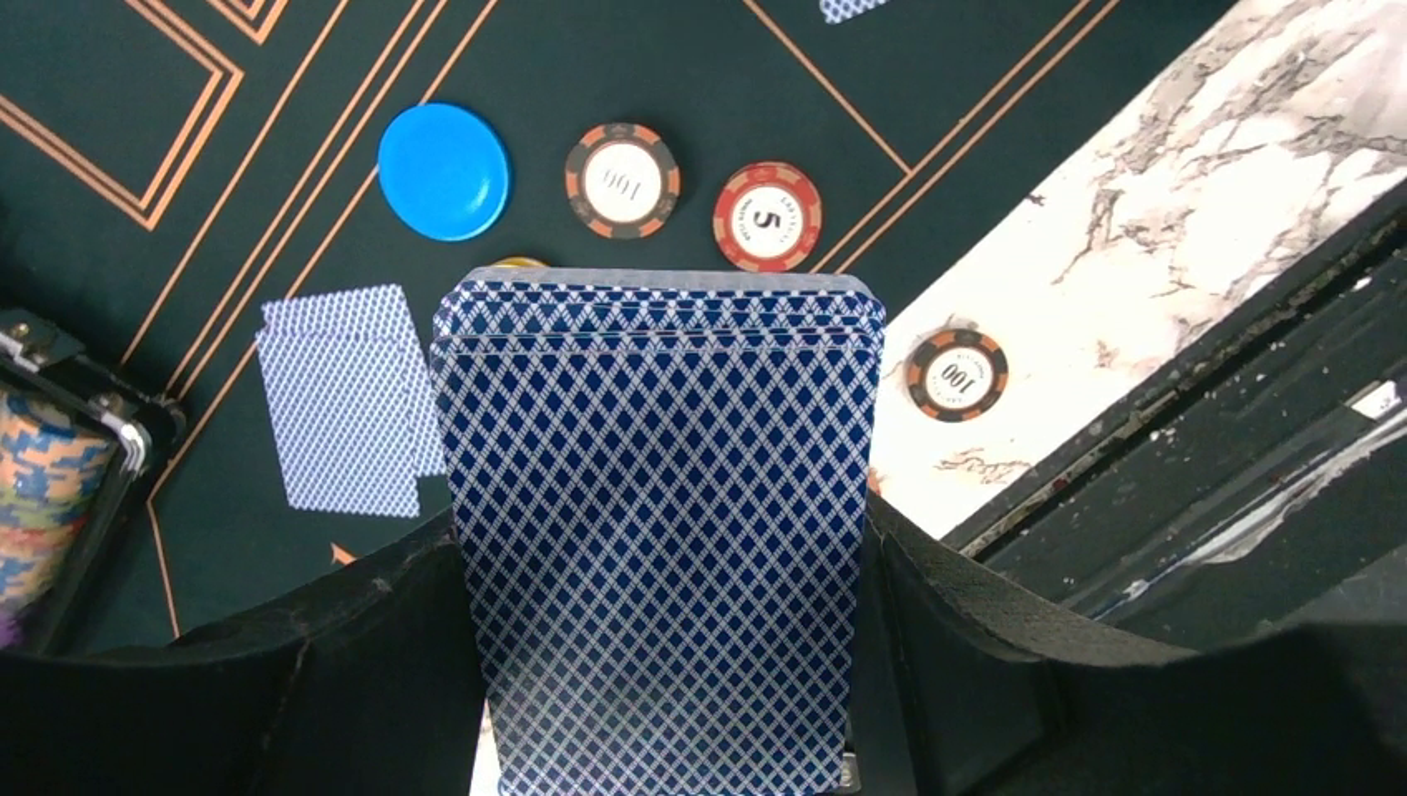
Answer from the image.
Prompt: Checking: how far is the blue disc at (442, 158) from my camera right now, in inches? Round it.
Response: 11 in

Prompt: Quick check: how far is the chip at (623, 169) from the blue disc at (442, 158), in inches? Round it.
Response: 3 in

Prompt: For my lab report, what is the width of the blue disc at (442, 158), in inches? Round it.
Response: 2 in

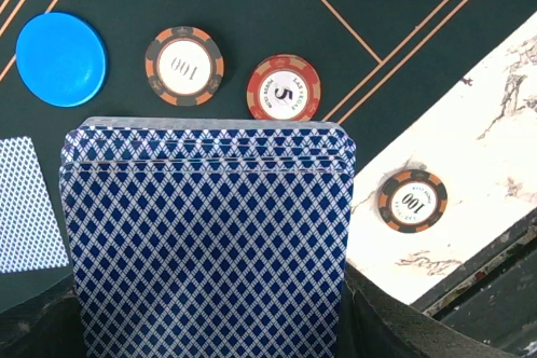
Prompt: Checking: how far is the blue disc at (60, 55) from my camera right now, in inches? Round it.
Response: 10 in

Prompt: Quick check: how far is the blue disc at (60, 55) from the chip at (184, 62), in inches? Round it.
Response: 3 in

